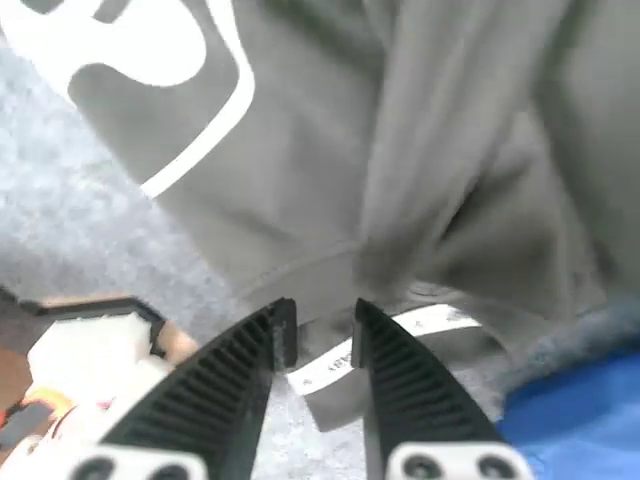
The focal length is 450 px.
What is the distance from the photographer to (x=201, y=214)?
164 mm

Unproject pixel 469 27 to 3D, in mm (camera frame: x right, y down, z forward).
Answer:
(40, -55, 120)

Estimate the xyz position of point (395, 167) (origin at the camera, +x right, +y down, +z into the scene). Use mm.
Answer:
(24, -21, 138)

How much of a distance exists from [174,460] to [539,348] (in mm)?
158

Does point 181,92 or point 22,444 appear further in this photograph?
point 22,444

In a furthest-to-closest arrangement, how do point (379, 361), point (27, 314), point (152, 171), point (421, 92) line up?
point (27, 314), point (152, 171), point (421, 92), point (379, 361)

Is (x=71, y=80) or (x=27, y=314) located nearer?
(x=71, y=80)

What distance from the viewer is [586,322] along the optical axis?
17.4cm

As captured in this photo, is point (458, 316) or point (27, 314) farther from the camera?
point (27, 314)

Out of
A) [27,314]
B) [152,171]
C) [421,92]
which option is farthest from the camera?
[27,314]

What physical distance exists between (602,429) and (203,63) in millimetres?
187

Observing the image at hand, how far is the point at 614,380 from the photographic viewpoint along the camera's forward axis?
154mm

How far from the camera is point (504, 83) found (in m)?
0.128

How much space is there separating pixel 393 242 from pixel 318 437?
141 millimetres

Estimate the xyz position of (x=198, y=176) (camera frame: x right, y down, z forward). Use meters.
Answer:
(-0.040, -0.020, 0.157)

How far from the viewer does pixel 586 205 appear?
14.8 centimetres

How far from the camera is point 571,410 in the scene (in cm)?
16.4

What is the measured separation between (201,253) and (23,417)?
14.3cm

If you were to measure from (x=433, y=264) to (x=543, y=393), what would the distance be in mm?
77

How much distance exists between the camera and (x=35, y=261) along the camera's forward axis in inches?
7.64

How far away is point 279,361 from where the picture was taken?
0.403 ft

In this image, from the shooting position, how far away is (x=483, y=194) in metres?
0.145
